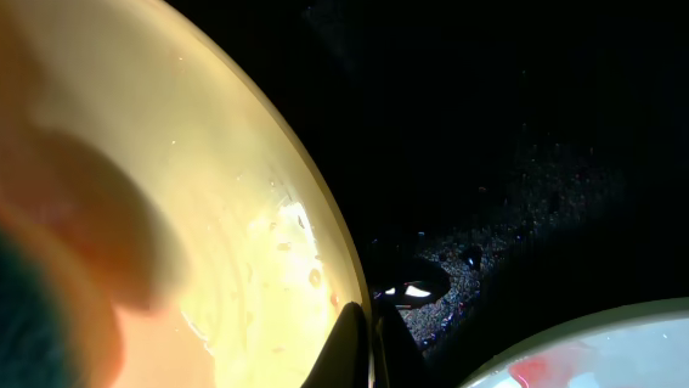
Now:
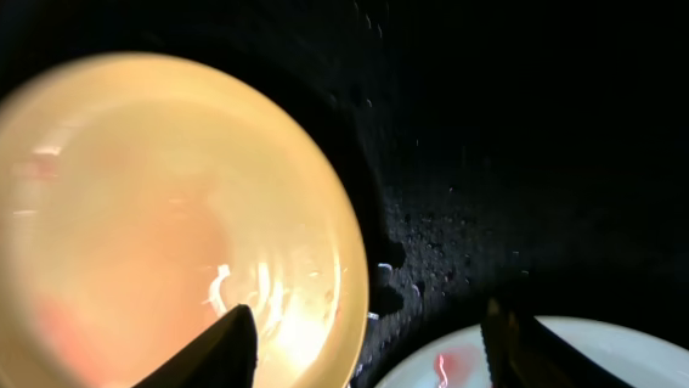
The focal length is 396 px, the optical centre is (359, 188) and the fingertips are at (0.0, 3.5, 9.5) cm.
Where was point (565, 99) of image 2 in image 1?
out of view
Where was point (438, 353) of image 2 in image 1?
[518, 361]
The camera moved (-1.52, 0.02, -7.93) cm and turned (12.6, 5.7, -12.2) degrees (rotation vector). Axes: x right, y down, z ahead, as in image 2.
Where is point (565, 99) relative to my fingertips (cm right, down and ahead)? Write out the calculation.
Same point in image 1: out of view, so can't triangulate
Depth by eye ~ 16.5 cm
Right of the camera = (x - centre x) * depth / focal length = (565 - 359) * 16.5 / 396 = 8.6 cm
Down from the camera = (y - centre y) * depth / focal length = (99 - 188) * 16.5 / 396 = -3.7 cm
Offset = (right, down, depth) - fingertips = (8.6, -3.7, 16.5) - (0.0, 3.5, 9.5) = (8.6, -7.2, 7.0) cm
Between the fingers? no
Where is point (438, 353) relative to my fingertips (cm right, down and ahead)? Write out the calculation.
Same point in image 1: (518, 361)
Lens distortion: small
With the camera's turn undone = (518, 361) rotated by (-12.6, -5.7, 12.2) degrees = (439, 500)
Shift in y = 500 - 353 = 147 px
Pixels from centre = 500 - 188 = 312 px
Depth = (focal length * move down - pixels from centre * move ahead) / shift = (396 * 0.02 - 312 * (-7.93)) / 147 = (7.92 - (-2474.16)) / 147 = 2482.08 / 147 = 16.9 cm
Right of the camera = (x - centre x) * depth / focal length = (438 - 359) * 16.9 / 396 = 3.4 cm
Down from the camera = (y - centre y) * depth / focal length = (353 - 188) * 16.9 / 396 = 7.0 cm
Offset = (right, down, depth) - fingertips = (3.4, 7.0, 16.9) - (0.0, 3.5, 9.5) = (3.4, 3.5, 7.4) cm
Between the fingers? no
